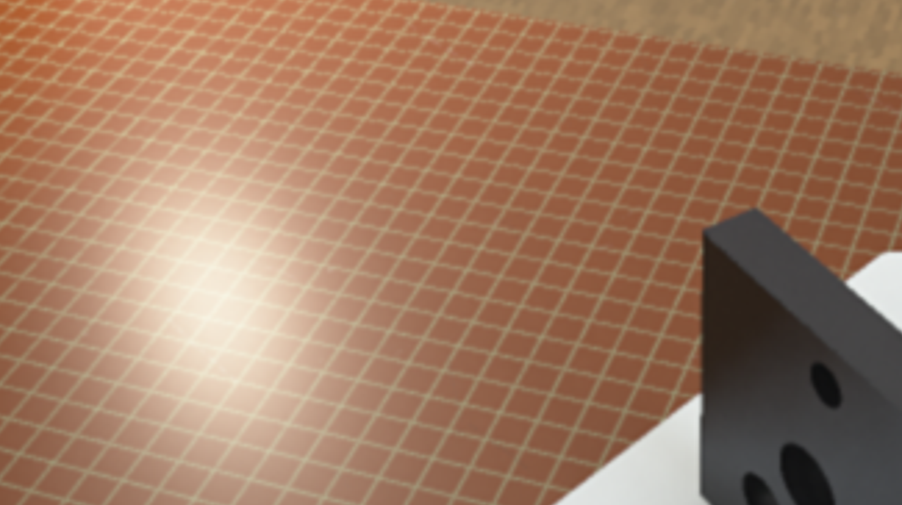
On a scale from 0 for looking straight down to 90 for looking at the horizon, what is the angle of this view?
~51°
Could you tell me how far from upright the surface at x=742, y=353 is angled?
~0°
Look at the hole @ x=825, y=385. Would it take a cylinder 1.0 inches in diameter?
No
